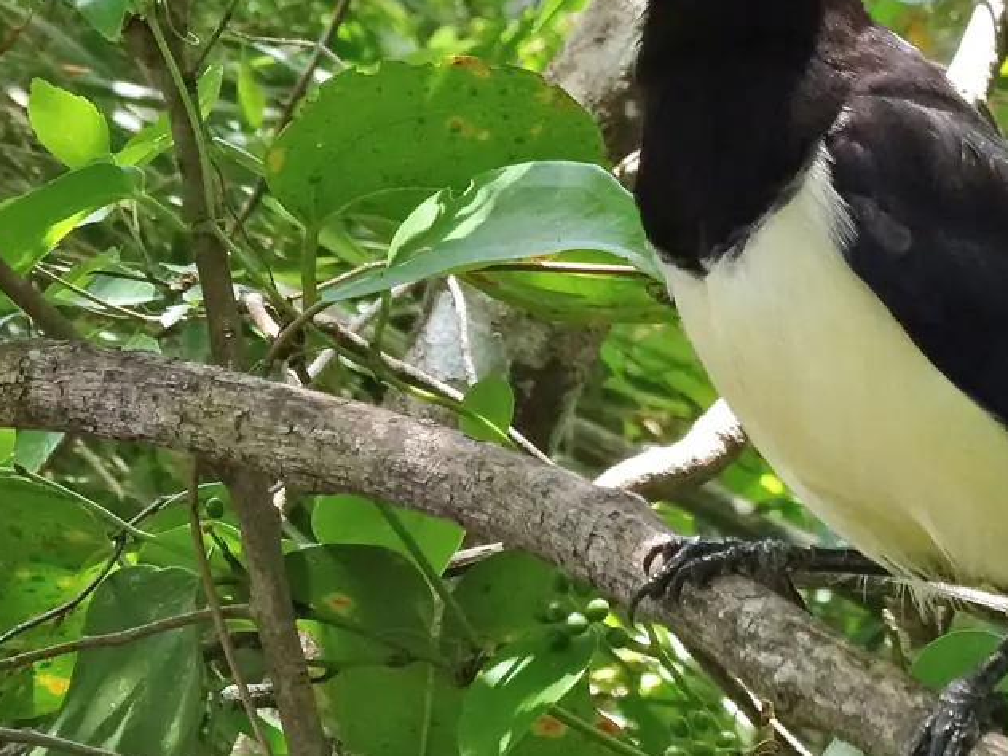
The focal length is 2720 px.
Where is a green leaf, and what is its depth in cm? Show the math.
Position in the image: (420, 133)
Endpoints: (267, 158), (582, 110)
Span in pixels = √((582 - 267)² + (158 - 110)²) = 319 px
Real span ≈ 8.0 cm
Depth = focal length · real span / span in pixels = 2720 · 8.0 / 319 = 68.2 cm
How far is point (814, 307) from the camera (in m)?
0.680
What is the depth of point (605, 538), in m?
0.642
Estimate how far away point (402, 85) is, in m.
0.669
